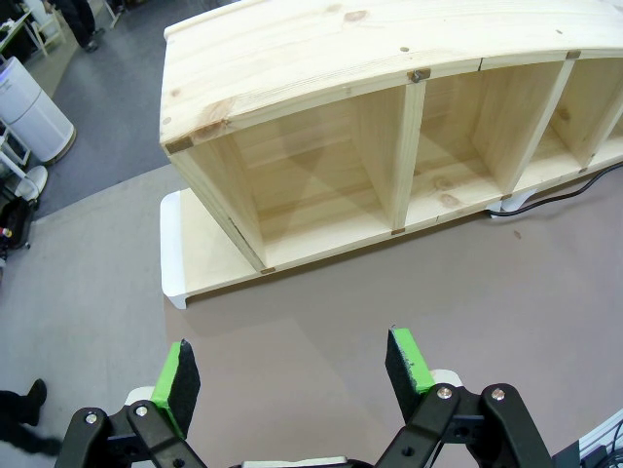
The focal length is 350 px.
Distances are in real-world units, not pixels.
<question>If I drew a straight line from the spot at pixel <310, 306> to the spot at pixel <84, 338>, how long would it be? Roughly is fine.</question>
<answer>Roughly 1.3 meters</answer>
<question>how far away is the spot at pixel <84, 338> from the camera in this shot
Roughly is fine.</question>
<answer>Roughly 1.3 meters</answer>
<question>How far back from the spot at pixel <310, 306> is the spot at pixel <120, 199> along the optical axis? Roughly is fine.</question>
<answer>Roughly 1.1 meters</answer>
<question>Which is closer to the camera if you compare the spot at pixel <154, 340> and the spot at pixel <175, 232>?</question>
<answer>The spot at pixel <175, 232></answer>
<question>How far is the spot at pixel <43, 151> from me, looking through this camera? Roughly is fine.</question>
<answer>Roughly 1.6 meters</answer>
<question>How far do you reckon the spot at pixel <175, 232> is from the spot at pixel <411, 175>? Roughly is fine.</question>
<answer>Roughly 0.4 meters</answer>
